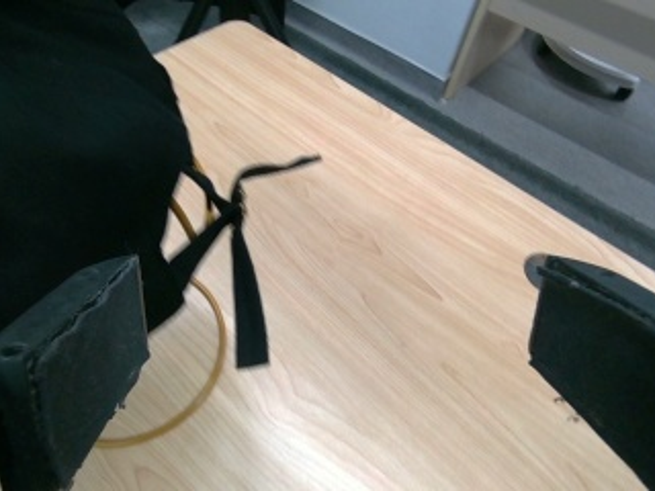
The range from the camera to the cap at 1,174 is 0.12 m.
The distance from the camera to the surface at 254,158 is 0.50 m.
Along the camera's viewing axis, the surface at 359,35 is 1.65 m out.
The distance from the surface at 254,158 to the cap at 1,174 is 0.39 m.
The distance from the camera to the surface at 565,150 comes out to 1.53 m.
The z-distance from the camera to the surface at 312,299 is 0.40 m.
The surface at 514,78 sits 1.74 m from the camera.
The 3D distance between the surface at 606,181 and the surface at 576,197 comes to 0.15 m.
